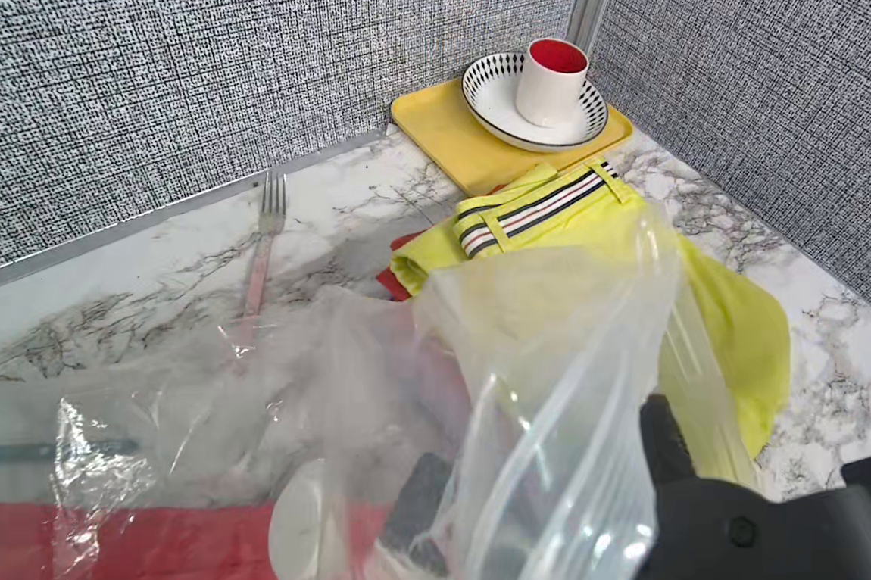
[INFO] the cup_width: 8 cm
